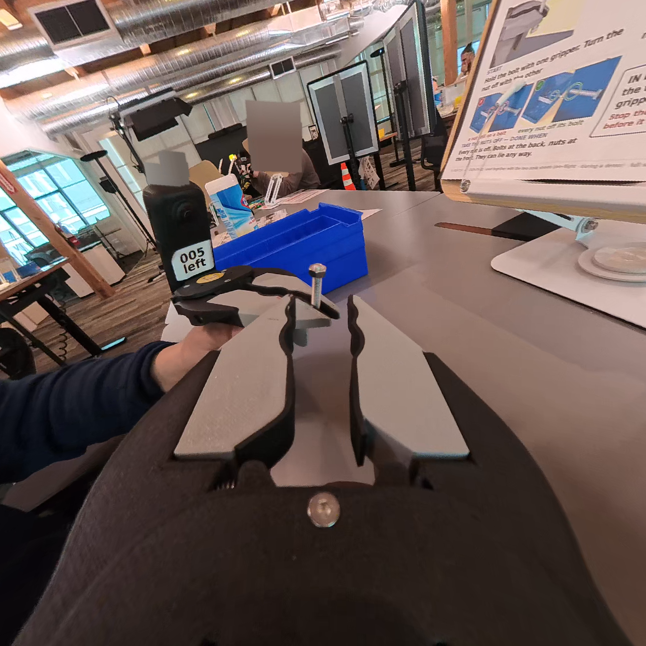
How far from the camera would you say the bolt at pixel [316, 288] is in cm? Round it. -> Depth: 17 centimeters.
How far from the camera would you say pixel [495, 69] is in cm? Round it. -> Depth: 28 centimeters.
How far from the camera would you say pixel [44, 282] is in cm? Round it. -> Depth: 210 centimeters.
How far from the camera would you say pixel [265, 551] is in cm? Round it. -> Depth: 4 centimeters.
